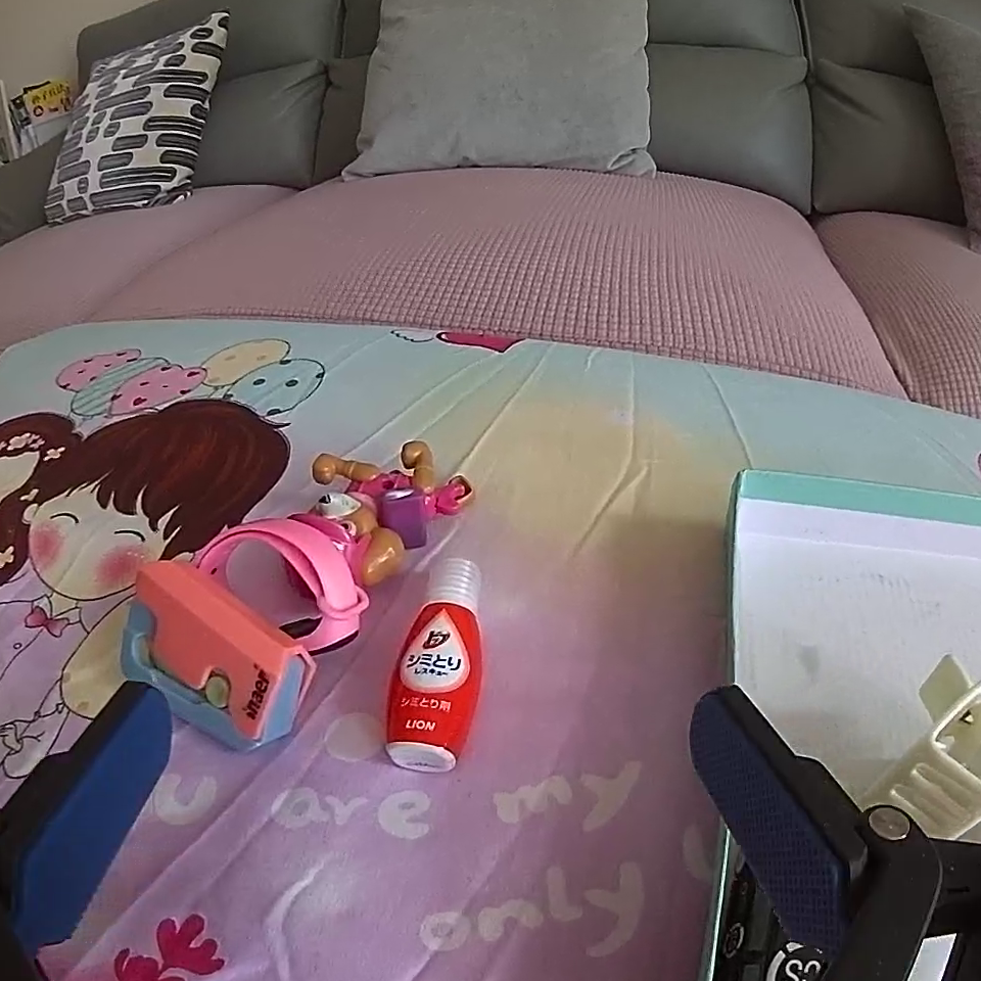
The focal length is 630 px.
Would getting the small pink figure toy at (388, 503) to the cartoon-print cloth at (516, 854) involve moving it closer to the camera or farther from the camera?
Answer:
Closer.
Horizontal direction for moving the cartoon-print cloth at (516, 854) to the orange-and-blue block toy at (220, 660)? (left/right)
Answer:
Left.
Is the red bottle a place that the dark toy car reaches by moving closer to the camera or farther from the camera?
Answer:
Farther.
depth check: moving the orange-and-blue block toy at (220, 660) to the dark toy car, does it go closer to the camera or farther from it?
Answer:
Closer.
